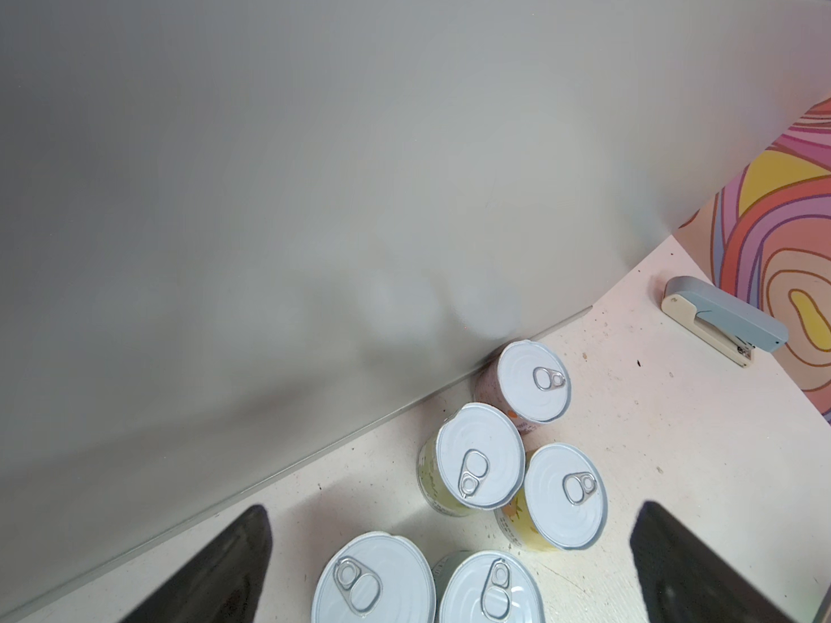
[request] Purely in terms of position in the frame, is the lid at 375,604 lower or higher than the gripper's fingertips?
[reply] lower
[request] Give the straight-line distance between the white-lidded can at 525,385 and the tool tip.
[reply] 0.253 m
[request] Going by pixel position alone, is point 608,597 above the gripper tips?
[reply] no
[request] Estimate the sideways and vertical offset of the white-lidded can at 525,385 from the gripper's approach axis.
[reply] right by 0.068 m, down by 0.118 m
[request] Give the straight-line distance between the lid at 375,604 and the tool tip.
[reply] 0.183 m
